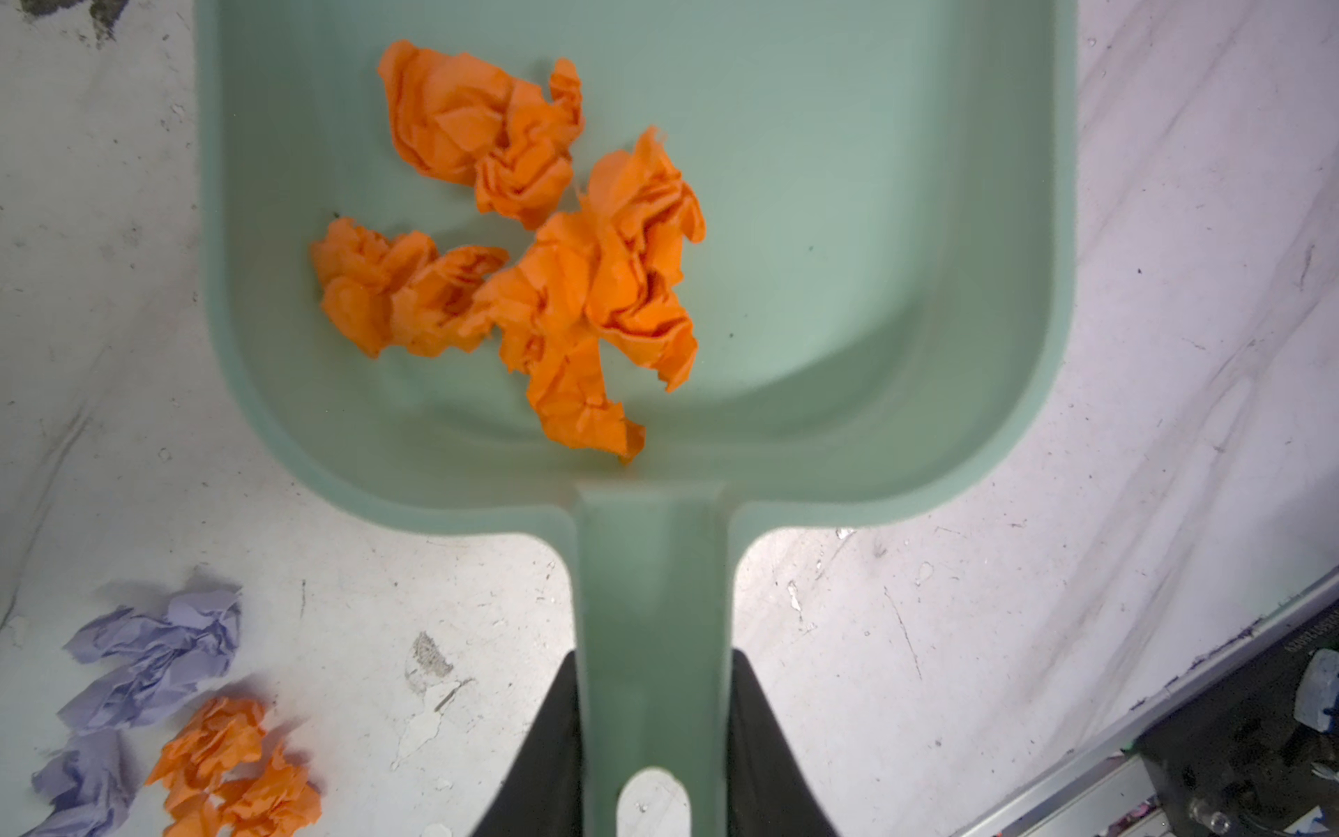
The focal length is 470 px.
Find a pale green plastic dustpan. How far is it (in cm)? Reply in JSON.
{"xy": [867, 129], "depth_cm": 9.9}
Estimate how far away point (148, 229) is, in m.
0.16
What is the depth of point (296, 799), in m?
0.17
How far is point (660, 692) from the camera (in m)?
0.08
